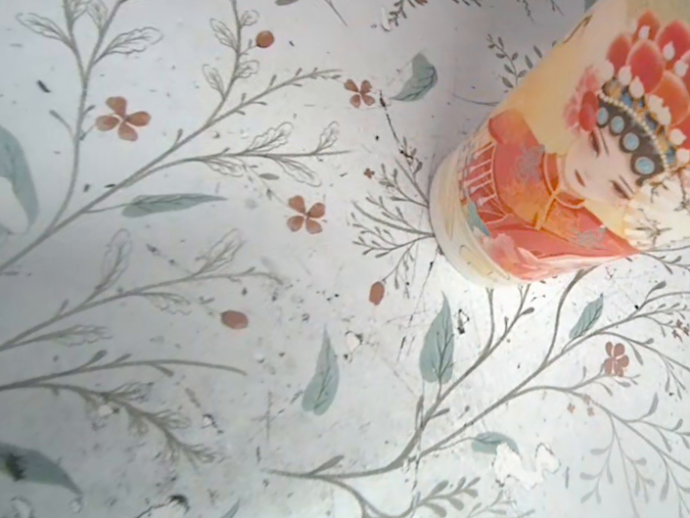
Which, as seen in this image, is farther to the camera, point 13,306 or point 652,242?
point 13,306

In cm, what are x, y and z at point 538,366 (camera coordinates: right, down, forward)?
(7.8, 4.1, 25.8)

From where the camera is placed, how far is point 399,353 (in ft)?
0.793

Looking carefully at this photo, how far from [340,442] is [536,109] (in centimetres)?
12.0

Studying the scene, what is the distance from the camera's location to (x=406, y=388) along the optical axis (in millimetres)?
239

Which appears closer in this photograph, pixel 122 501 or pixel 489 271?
pixel 122 501

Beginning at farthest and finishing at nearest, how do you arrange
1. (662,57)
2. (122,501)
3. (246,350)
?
(246,350) → (122,501) → (662,57)

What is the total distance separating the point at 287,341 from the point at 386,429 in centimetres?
4.4

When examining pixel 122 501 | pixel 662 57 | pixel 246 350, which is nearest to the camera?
pixel 662 57

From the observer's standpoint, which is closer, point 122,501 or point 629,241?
point 629,241

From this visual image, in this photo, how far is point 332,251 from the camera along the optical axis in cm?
24.4

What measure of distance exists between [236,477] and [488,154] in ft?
0.403

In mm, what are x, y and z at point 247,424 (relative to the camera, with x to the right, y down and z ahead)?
(-27, 47, 221)

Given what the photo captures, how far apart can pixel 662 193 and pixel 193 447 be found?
0.495ft

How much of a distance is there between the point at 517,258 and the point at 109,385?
126 millimetres

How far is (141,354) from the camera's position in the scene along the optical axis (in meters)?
0.218

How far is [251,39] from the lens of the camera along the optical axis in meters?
0.255

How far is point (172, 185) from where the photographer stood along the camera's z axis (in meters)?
0.233

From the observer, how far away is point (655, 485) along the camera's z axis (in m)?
0.260

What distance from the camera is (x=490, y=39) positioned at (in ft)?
0.956

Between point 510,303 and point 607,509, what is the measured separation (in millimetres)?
87

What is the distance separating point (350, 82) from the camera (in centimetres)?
26.4

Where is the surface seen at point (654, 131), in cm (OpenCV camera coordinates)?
(7.2, -2.8, 14.1)
